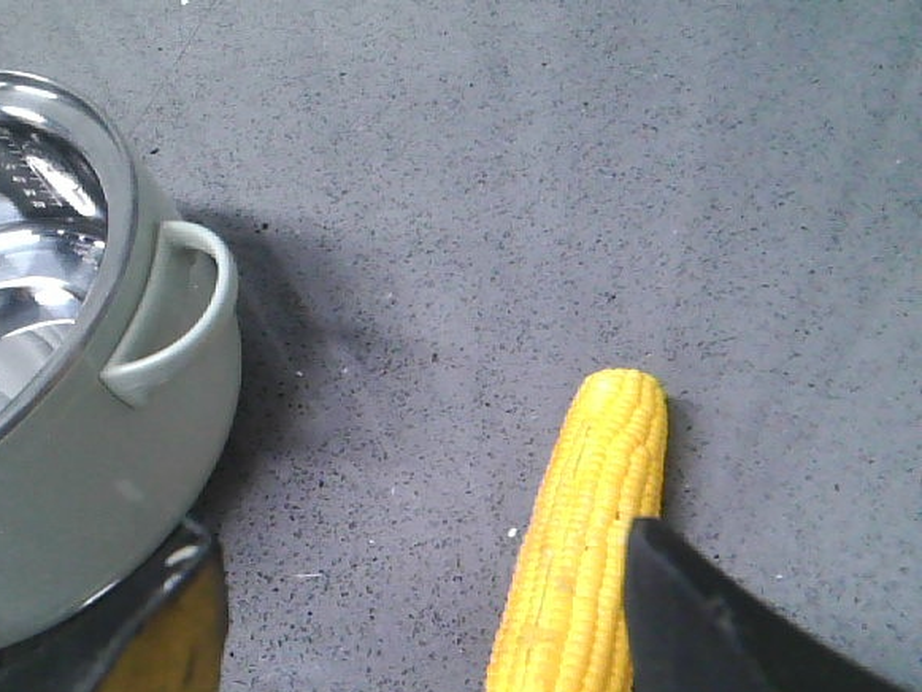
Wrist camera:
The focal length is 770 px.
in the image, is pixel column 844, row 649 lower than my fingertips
Yes.

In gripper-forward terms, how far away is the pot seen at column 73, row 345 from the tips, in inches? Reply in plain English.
The approach-axis offset between the TCP and the pot seen at column 73, row 345 is 6.1 in.

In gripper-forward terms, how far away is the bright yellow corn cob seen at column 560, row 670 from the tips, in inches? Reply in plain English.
The approach-axis offset between the TCP and the bright yellow corn cob seen at column 560, row 670 is 4.7 in.

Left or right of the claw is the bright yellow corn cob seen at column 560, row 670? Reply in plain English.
To reach the bright yellow corn cob seen at column 560, row 670, the hand has to go right.

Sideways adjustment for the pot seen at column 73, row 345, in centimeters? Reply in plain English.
The lateral shift required before the jaws line up with the pot seen at column 73, row 345 is 11.7 cm left.

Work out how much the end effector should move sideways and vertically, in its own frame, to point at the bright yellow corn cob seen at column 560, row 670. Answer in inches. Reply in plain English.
To line the gripper up with the bright yellow corn cob seen at column 560, row 670 in its own frame, it should move 2.0 in right and 4.9 in down.

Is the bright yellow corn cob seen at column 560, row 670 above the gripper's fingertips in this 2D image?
No.

